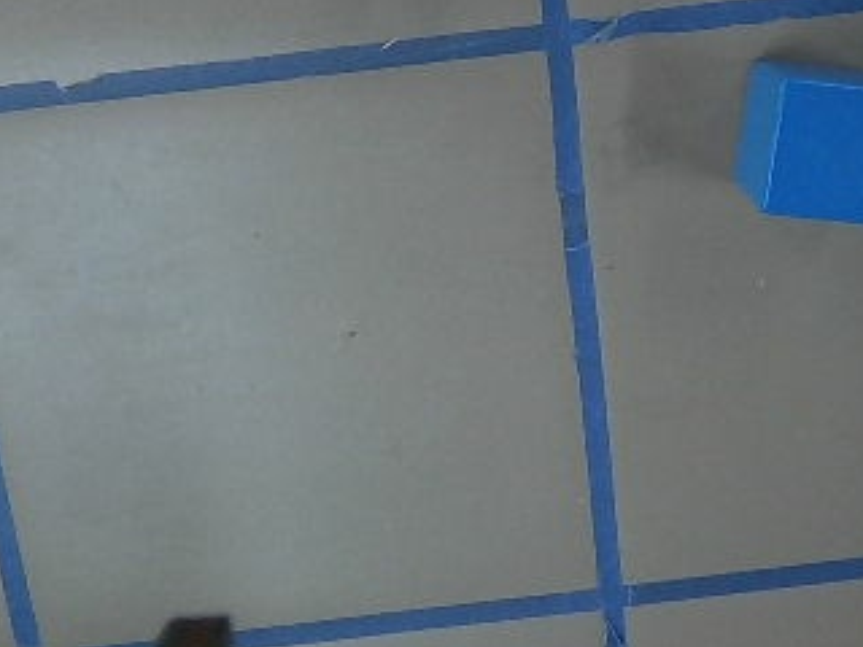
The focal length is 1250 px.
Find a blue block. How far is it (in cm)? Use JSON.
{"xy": [823, 152], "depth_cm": 44.5}
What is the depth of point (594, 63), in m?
0.48
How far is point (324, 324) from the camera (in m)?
0.51
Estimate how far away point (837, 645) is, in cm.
54.4
